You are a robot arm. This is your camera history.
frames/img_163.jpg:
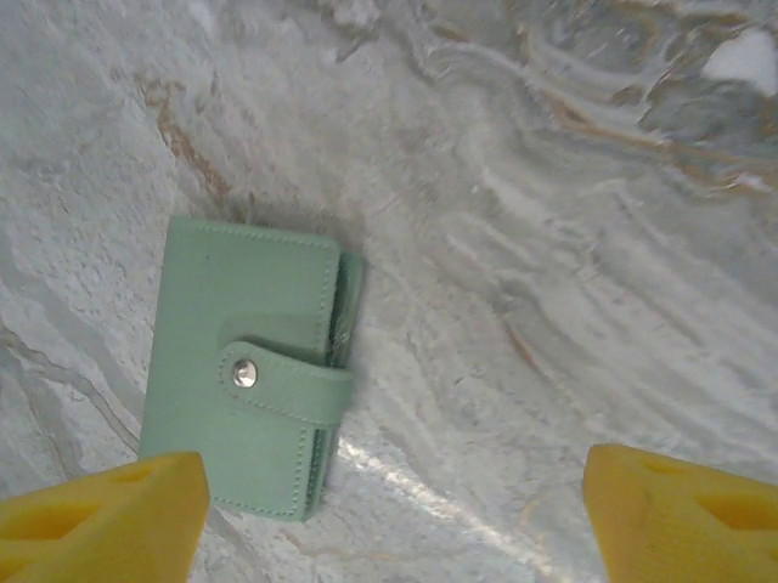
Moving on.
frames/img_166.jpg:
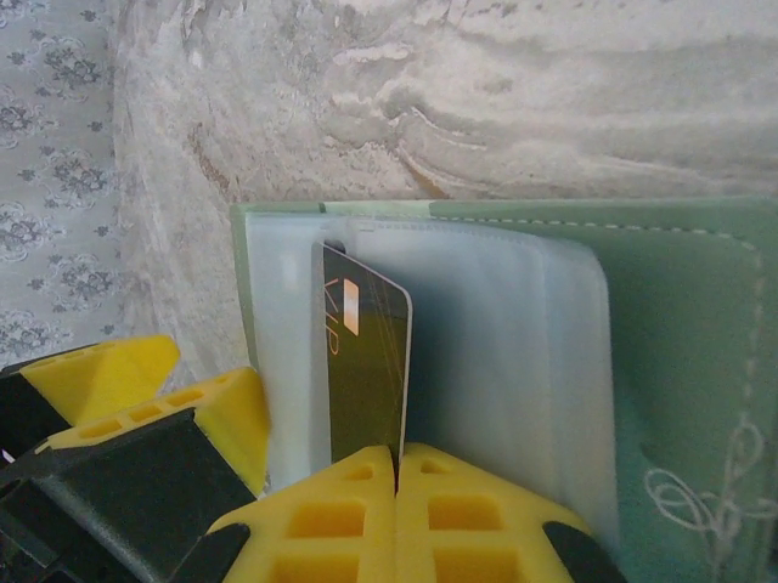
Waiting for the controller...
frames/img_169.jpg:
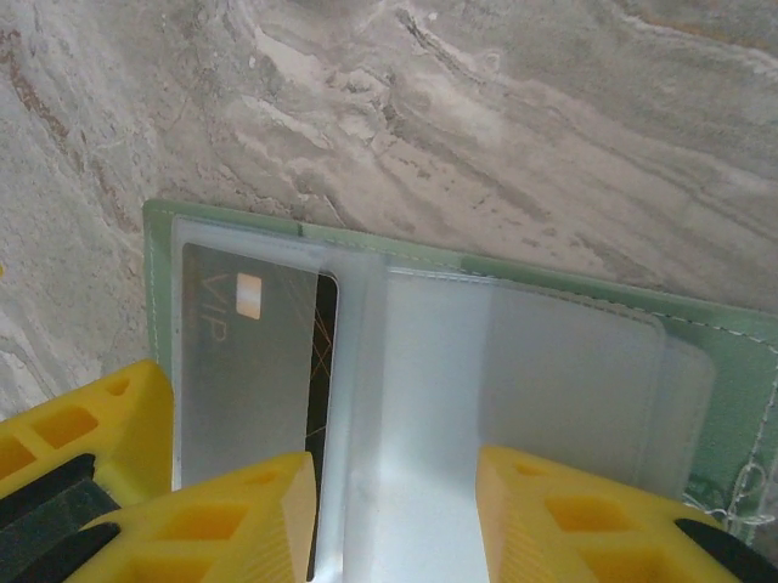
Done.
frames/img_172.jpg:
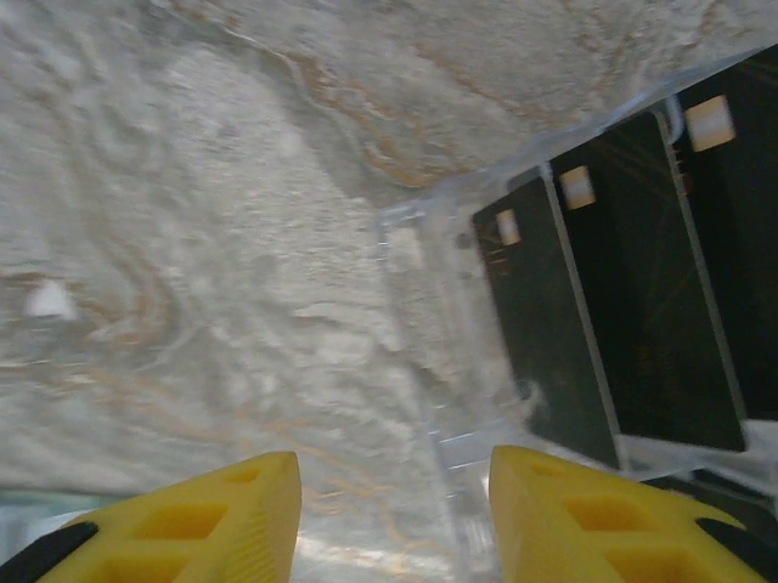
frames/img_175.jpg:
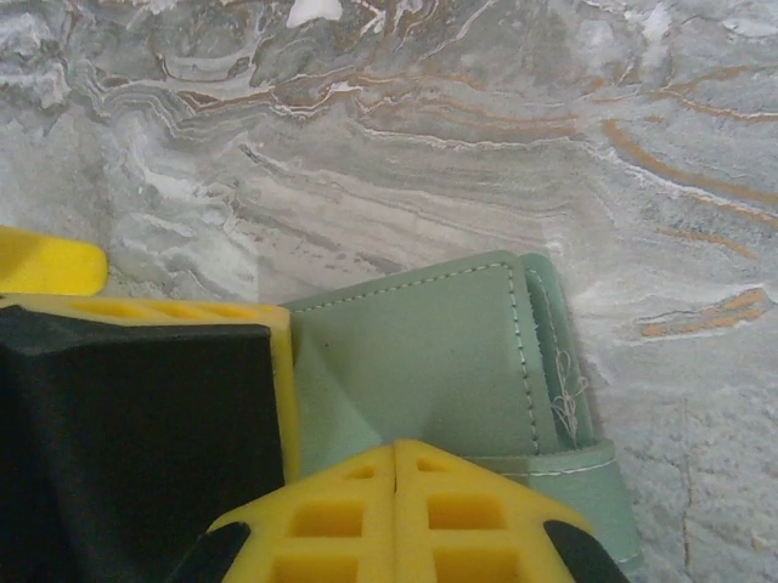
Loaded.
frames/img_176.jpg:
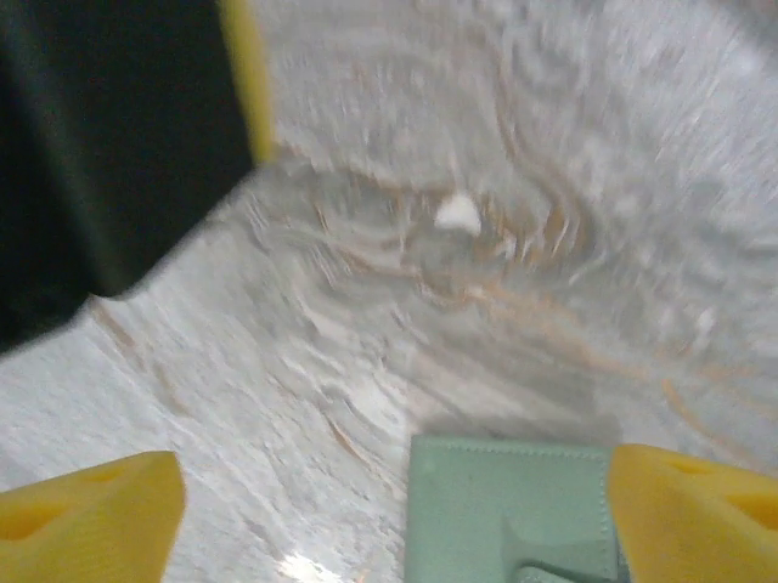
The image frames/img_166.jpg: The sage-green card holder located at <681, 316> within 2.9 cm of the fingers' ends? no
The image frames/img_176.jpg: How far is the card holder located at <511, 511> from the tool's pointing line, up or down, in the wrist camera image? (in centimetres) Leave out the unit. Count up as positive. -8.2
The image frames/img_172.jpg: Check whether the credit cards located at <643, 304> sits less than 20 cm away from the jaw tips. yes
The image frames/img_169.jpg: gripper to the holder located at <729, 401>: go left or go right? right
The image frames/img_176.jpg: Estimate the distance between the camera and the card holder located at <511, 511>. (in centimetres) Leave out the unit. 18.1
